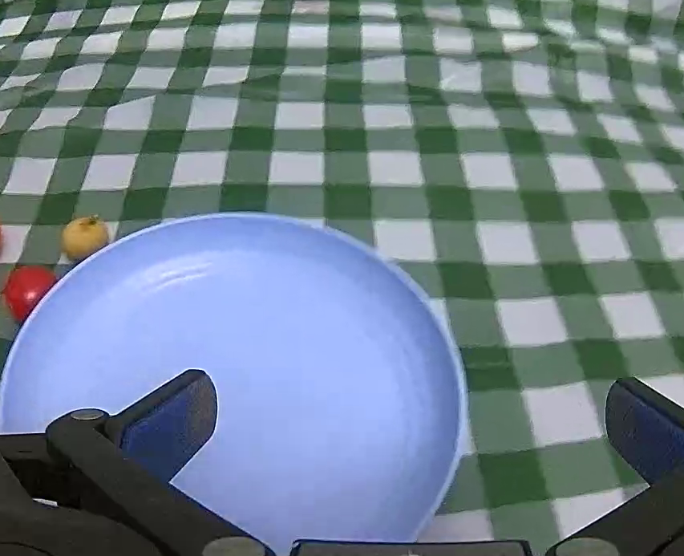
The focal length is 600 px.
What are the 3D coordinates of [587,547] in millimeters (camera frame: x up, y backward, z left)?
(-30, -57, -26)

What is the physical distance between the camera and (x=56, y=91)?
0.426 metres

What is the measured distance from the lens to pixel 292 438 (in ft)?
0.828

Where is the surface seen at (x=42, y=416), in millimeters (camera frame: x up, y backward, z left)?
(-62, -237, 134)

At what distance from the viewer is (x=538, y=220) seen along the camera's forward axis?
35.5 centimetres

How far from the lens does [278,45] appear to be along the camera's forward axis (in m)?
0.474

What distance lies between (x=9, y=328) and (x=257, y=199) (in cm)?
16.3

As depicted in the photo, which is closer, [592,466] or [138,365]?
[592,466]

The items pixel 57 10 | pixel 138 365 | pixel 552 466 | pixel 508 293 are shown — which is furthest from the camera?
pixel 57 10

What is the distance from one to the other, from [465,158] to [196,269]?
7.55 inches

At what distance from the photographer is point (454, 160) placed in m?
0.385

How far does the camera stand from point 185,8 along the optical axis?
0.515m

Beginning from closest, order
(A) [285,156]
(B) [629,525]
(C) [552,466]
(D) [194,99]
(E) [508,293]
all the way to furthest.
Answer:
(B) [629,525]
(C) [552,466]
(E) [508,293]
(A) [285,156]
(D) [194,99]

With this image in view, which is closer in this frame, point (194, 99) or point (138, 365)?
point (138, 365)

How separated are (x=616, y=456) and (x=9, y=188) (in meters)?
0.394

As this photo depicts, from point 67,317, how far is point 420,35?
0.370m

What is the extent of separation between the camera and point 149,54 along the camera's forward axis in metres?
0.464

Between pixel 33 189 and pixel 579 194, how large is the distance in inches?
14.27

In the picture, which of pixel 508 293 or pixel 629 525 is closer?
pixel 629 525

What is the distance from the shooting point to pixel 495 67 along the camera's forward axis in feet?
1.501

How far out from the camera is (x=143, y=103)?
41.1 centimetres

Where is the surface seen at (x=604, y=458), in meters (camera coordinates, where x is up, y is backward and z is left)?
(-0.084, -0.246, -0.117)

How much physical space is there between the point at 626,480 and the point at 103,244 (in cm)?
29.3
